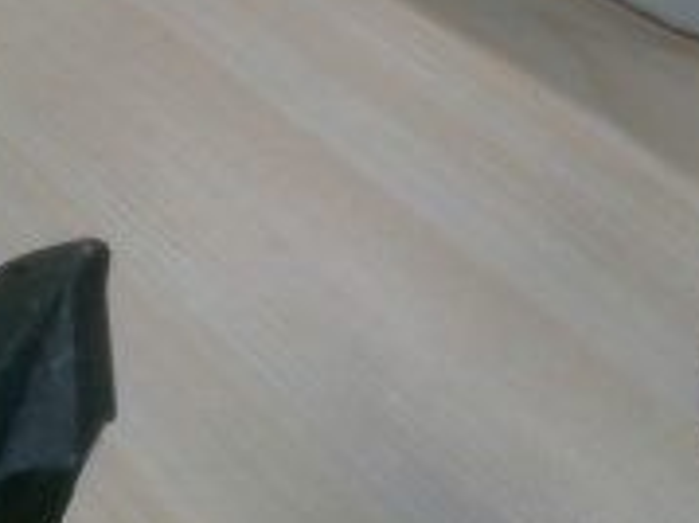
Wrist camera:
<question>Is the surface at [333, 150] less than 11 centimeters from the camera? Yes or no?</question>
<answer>no</answer>
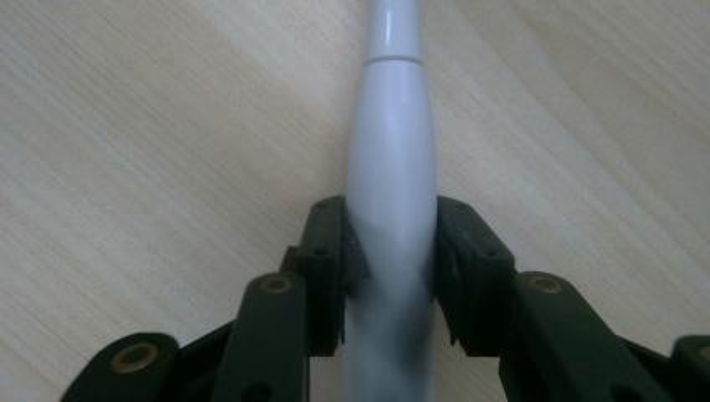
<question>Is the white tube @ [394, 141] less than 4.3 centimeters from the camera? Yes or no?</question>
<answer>no</answer>
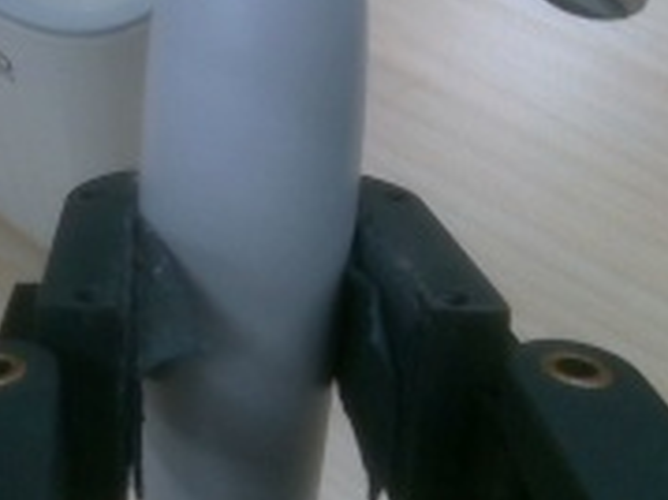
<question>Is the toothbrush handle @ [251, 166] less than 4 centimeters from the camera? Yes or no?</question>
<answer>no</answer>
